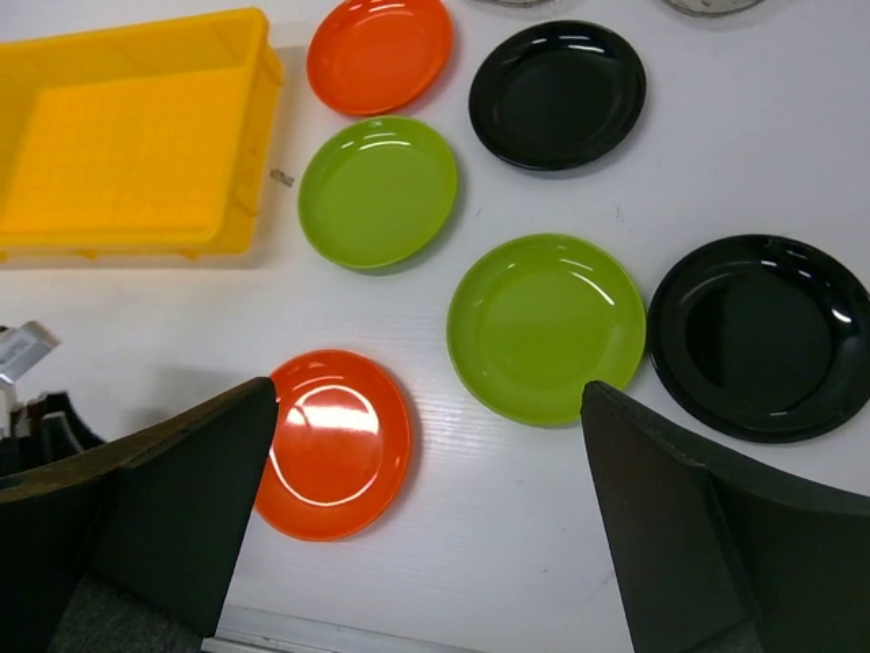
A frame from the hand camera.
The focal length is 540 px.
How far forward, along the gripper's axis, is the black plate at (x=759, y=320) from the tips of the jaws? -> Roughly 6.7 inches ahead of the tips.
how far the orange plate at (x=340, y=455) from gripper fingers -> Looks like 12.2 inches.
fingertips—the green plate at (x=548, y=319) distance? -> Distance is 11.4 inches.
